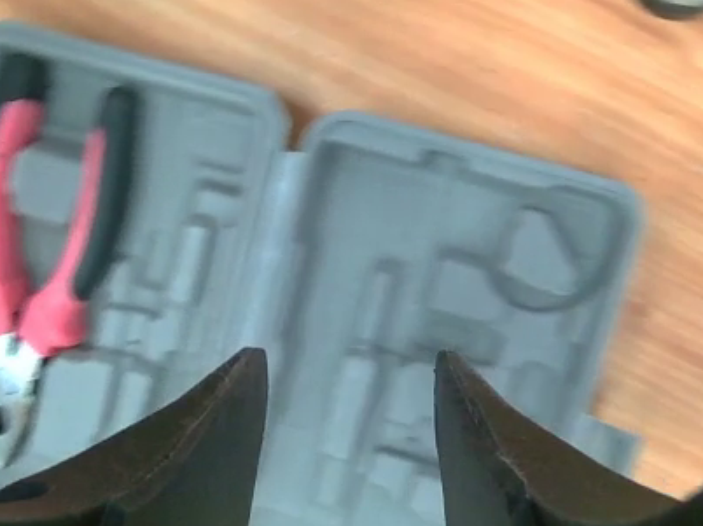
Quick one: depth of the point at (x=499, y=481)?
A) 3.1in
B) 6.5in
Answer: A
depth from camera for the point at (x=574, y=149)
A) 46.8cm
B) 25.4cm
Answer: B
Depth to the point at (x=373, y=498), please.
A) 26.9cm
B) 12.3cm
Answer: A
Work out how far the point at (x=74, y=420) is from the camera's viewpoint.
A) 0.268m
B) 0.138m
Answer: A
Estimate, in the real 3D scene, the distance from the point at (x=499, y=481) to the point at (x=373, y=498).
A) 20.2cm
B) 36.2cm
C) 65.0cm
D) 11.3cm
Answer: A
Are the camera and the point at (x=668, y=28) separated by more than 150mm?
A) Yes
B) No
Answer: A
